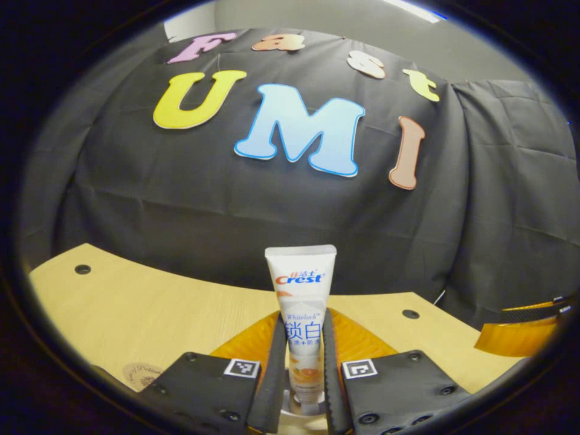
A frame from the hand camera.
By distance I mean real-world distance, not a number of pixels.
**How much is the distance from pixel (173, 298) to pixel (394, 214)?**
Around 80.3 cm

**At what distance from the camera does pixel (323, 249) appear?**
Around 9.5 cm

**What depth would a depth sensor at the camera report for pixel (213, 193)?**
Around 62.0 cm

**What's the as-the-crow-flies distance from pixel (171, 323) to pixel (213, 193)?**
Around 47.6 cm

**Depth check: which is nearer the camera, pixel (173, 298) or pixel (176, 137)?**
Pixel (173, 298)

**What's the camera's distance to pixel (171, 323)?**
Around 28.4 cm

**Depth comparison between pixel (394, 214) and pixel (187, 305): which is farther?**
Pixel (394, 214)

